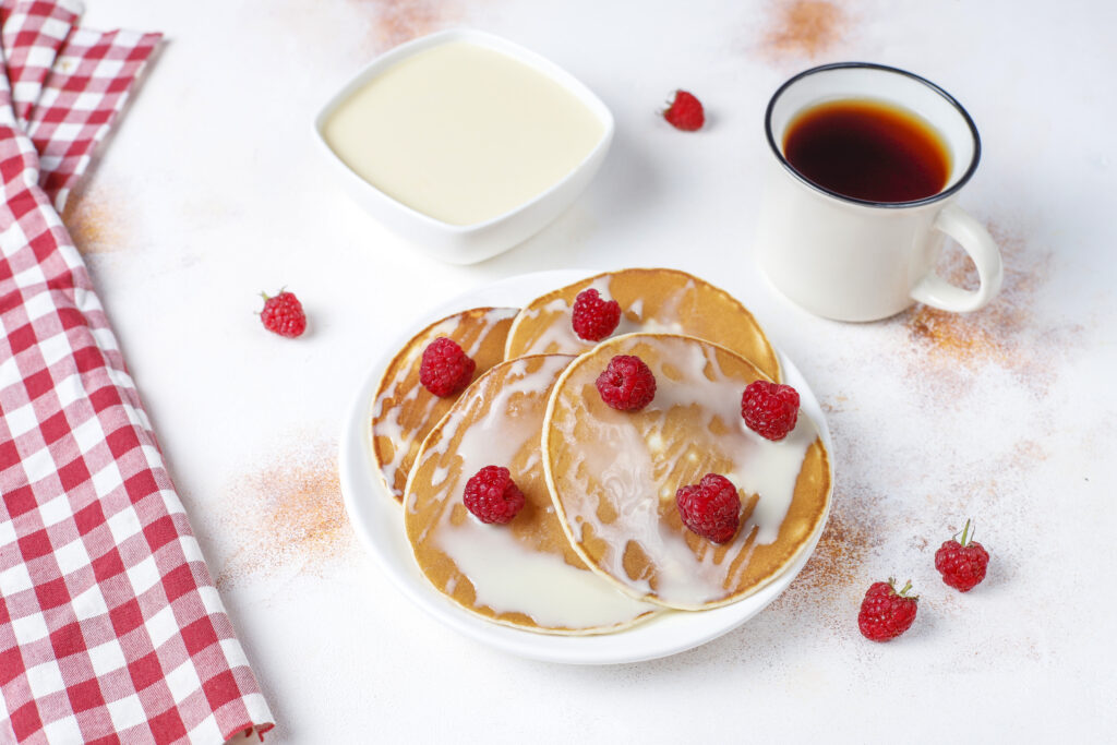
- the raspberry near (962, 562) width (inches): 0.8
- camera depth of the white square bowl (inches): 26.8
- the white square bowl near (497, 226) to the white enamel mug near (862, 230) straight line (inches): 6.4
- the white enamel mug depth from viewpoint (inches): 25.0
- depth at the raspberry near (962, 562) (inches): 23.9
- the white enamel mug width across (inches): 3.9
